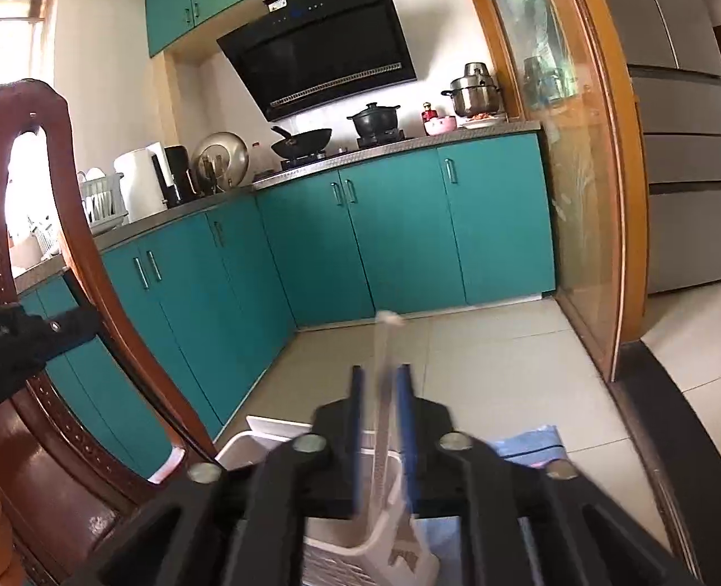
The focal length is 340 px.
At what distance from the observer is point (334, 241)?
153.8 cm

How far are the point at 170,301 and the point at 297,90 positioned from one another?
1.35m

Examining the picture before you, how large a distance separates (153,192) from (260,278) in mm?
628

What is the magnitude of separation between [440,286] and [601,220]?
2.669 ft

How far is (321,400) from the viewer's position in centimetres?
122.2

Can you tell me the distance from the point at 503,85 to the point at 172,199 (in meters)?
1.62

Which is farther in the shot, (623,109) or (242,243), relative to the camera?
(242,243)

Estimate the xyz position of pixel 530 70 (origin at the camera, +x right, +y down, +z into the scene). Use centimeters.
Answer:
(69.0, -93.4, 108.7)

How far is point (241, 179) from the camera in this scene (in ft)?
4.96

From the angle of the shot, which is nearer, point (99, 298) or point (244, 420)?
point (99, 298)

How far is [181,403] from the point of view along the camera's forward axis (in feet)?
1.17

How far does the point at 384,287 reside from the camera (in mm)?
1585

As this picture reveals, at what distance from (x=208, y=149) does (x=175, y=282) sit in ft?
2.76

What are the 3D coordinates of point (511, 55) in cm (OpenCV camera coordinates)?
(70.7, -115.1, 125.0)

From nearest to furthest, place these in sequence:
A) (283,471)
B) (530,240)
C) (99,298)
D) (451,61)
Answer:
(283,471) < (99,298) < (530,240) < (451,61)

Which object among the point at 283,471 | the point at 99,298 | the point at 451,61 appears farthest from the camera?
the point at 451,61

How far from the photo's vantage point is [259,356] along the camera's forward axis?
4.574 feet

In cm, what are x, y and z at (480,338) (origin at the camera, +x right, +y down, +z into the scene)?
(48.3, 18.5, 132.9)

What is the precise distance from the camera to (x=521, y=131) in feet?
3.84

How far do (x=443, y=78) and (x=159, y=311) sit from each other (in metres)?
1.73

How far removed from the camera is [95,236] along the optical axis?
0.73 meters

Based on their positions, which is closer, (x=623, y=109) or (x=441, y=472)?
(x=441, y=472)

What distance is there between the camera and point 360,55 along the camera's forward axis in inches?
57.79
